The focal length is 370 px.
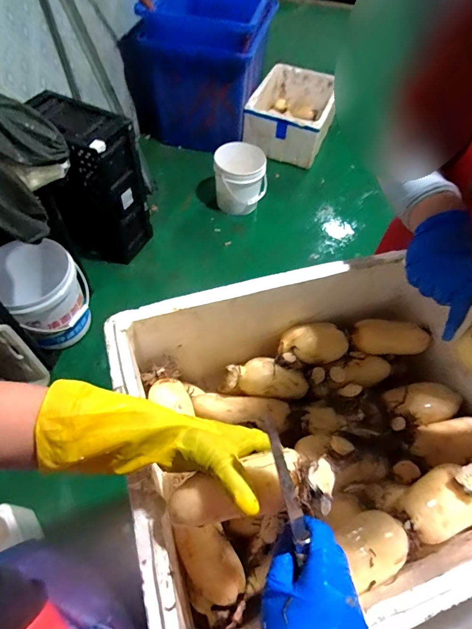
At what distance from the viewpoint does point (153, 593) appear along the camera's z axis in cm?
36.2

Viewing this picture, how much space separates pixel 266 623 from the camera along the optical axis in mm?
287

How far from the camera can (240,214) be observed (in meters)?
1.81

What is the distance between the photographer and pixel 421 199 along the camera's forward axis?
486mm

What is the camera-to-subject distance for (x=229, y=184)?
5.531 ft

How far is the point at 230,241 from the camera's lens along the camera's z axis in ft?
5.57

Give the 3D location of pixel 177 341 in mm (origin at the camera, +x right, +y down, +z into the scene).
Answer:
(-95, 44, 597)

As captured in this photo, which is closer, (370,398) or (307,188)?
(370,398)

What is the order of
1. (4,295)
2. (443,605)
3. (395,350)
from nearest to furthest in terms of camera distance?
(443,605)
(395,350)
(4,295)

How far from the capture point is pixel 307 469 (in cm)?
33.7

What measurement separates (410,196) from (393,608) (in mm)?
477

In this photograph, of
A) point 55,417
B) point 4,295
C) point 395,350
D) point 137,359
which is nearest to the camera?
point 55,417

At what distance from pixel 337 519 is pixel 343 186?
6.271 feet

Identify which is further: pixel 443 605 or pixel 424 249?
pixel 424 249

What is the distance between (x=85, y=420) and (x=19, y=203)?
83.3cm

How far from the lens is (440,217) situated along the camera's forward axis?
456mm

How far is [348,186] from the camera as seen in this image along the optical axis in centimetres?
205.5

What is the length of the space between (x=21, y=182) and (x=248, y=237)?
98.9 cm

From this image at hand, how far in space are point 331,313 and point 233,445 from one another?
0.39m

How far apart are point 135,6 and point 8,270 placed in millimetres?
1256

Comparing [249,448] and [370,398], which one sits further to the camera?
[370,398]

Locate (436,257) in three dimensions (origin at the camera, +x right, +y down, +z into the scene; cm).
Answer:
(24.3, -6.9, 44.7)

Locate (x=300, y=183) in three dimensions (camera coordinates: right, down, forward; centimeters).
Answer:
(36.9, -74.5, 210.7)
